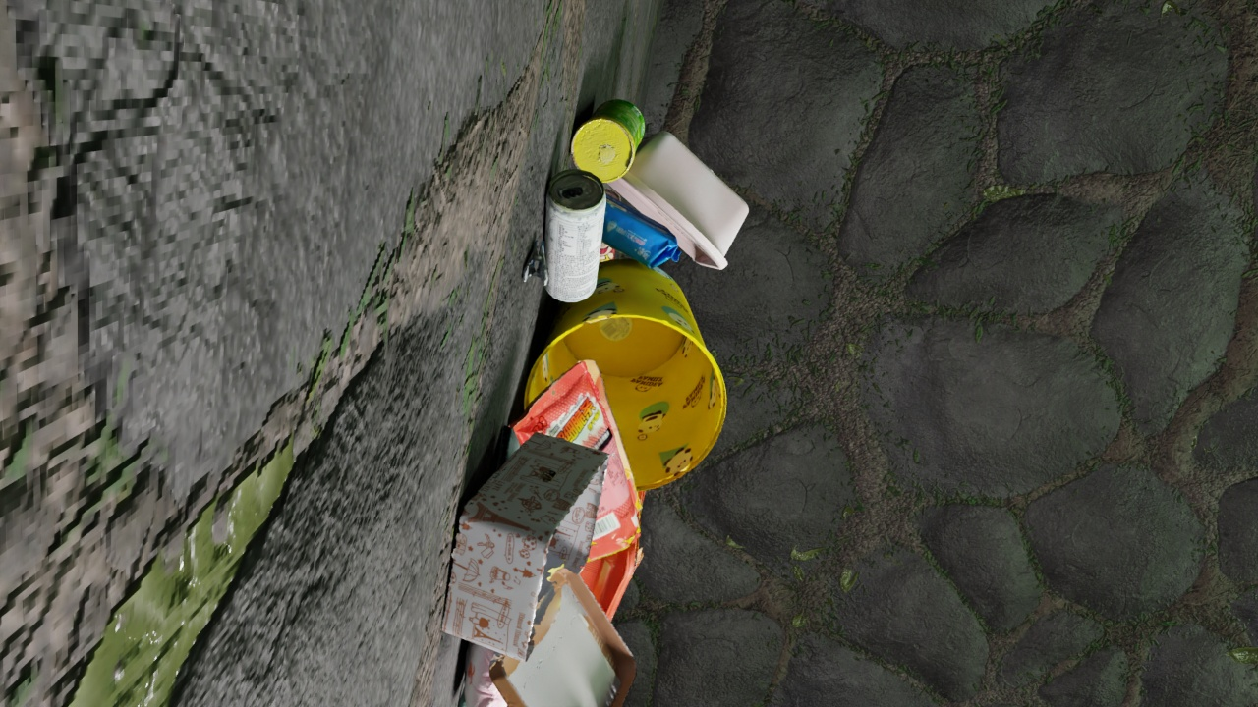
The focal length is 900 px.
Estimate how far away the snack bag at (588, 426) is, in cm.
99.5
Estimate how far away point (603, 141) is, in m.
1.051
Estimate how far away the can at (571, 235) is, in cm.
91.9
